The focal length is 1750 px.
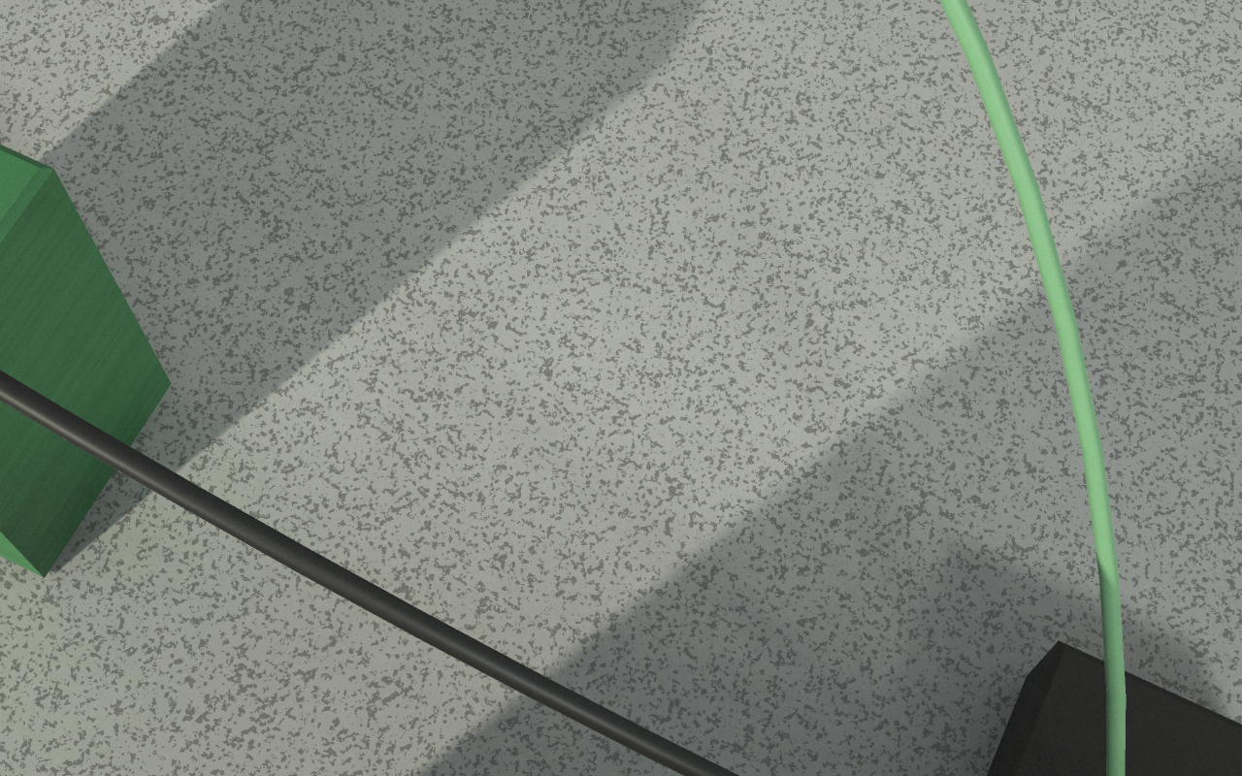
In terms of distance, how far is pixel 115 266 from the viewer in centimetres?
52.4

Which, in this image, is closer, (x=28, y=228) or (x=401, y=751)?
(x=28, y=228)

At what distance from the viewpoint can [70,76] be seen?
551 millimetres

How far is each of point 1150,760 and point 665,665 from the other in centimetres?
12.8

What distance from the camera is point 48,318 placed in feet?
1.387

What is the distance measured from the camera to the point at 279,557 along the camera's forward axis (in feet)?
0.916

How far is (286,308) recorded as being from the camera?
20.43 inches

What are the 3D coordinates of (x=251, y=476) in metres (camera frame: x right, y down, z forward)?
(-0.105, 0.025, 0.497)

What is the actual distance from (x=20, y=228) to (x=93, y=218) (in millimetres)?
140

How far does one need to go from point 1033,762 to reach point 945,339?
140 mm

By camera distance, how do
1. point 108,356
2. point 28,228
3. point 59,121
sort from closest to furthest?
point 28,228
point 108,356
point 59,121

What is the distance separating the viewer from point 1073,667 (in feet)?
1.436

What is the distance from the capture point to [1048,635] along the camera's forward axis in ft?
1.581

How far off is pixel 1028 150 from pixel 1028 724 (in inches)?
7.66

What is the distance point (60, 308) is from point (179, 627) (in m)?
0.101

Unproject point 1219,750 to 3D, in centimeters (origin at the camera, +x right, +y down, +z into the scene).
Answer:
(14.7, 8.9, 43.0)

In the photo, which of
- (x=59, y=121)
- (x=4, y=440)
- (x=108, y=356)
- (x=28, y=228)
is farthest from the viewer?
(x=59, y=121)

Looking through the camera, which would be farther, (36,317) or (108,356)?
(108,356)

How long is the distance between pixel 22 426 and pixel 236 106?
15.2cm

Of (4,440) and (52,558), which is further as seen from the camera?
(52,558)

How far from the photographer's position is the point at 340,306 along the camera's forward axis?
0.520 m

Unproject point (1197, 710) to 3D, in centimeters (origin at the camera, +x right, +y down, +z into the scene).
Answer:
(14.3, 8.0, 43.4)

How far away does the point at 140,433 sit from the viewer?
502 millimetres
